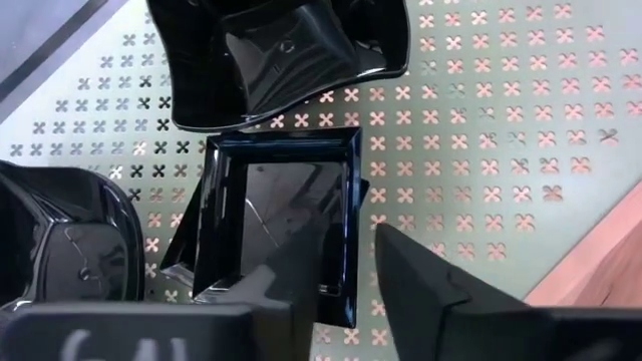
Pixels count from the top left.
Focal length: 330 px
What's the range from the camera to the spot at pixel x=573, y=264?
121 mm
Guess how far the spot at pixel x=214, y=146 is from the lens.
121 mm
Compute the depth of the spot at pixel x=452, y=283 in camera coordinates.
66 mm
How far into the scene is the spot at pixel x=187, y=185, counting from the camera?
150 mm
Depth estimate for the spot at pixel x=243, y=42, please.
149 mm
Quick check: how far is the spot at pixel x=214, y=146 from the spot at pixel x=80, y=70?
106 mm
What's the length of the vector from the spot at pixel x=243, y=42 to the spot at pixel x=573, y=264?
164 mm
